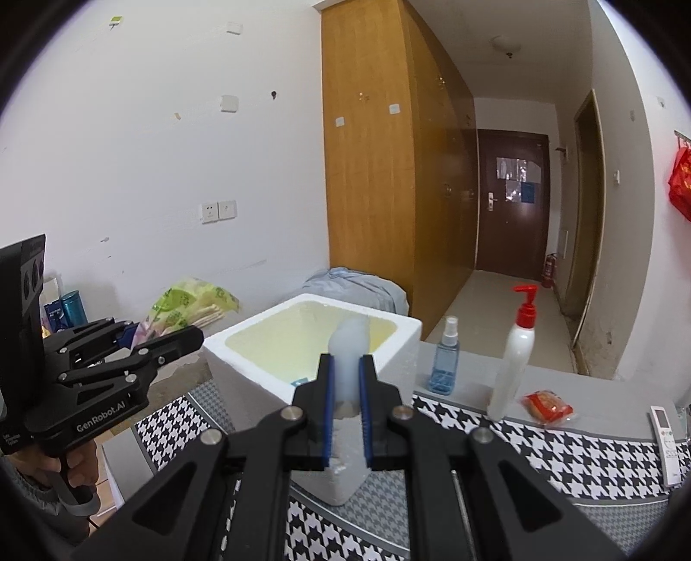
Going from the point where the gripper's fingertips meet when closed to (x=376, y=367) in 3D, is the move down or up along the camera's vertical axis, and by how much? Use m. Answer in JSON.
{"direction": "down", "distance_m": 0.024}

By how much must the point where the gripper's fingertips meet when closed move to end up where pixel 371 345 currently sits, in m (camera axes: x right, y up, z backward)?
(0.029, -0.026, -0.182)

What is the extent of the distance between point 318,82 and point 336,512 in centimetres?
191.4

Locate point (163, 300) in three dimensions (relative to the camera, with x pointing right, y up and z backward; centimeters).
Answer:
(-13.4, -0.5, -16.1)

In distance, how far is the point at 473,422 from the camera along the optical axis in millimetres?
318

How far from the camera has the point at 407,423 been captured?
74 mm

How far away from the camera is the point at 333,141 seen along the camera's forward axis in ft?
4.701

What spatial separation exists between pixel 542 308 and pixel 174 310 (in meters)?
3.008

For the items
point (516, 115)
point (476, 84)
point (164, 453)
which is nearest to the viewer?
point (164, 453)

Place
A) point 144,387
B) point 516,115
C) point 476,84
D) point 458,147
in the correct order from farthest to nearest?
point 516,115 → point 476,84 → point 458,147 → point 144,387

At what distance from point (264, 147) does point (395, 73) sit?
0.831m

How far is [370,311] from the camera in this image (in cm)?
31.6

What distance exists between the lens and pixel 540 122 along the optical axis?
7.279 feet

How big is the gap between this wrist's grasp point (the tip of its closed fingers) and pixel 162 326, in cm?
13.3

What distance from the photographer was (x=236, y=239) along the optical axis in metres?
1.157

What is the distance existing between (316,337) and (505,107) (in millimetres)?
3977

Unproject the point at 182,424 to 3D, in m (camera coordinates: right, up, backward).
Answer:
(-0.257, -0.206, -0.322)

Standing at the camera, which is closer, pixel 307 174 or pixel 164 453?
pixel 164 453

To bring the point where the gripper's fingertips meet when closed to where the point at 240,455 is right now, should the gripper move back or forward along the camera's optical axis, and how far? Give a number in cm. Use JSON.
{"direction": "back", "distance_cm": 6.6}

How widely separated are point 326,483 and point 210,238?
1106 mm

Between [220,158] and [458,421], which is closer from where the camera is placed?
[458,421]

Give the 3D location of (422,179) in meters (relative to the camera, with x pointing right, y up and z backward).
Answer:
(0.425, 0.634, -1.333)

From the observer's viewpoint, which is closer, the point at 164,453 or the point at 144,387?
the point at 144,387

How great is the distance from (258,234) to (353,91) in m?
1.022

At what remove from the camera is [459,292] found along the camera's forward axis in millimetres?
2736

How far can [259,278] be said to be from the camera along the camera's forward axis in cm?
131.3

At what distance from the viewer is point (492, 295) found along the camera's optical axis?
2611 millimetres
